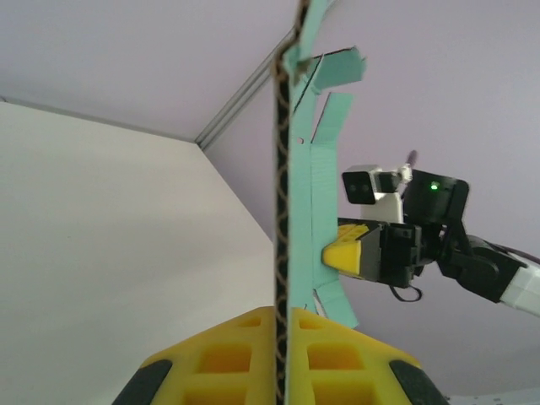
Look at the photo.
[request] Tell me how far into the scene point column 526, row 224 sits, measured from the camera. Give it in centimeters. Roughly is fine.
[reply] about 69 centimeters
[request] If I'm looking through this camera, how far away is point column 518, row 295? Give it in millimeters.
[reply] about 373 millimeters
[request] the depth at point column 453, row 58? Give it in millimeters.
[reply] about 716 millimeters
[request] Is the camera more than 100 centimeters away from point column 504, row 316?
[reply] no
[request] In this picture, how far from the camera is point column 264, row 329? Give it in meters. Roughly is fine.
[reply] about 0.08 meters
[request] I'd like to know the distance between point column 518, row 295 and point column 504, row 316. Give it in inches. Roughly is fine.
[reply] about 18 inches
